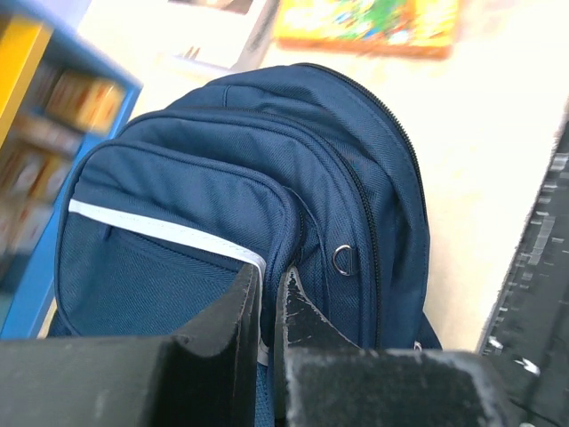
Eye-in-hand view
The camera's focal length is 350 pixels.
From the camera, how far is pixel (269, 147)? about 0.181 m
From the camera, how far is pixel (164, 201)? about 0.201 m
From the camera, how far is pixel (118, 162)? about 0.224 m
From the camera, how far is pixel (308, 253)? about 0.158 m
From the camera, how far is pixel (420, 216)? about 0.177 m
From the camera, how far is pixel (26, 318)? about 0.471 m
Checking: how far is pixel (44, 90) from my camera right now? about 0.481 m
